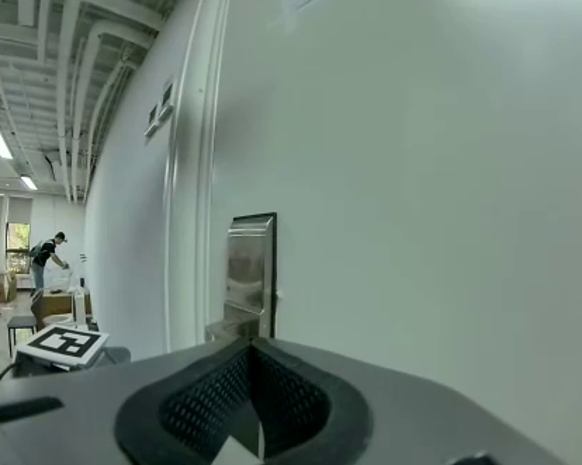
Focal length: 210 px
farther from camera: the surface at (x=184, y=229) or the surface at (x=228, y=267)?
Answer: surface at (x=184, y=229)
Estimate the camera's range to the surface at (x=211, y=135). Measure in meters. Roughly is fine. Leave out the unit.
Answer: 0.31
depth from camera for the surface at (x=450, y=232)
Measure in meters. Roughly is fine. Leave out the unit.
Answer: 0.13
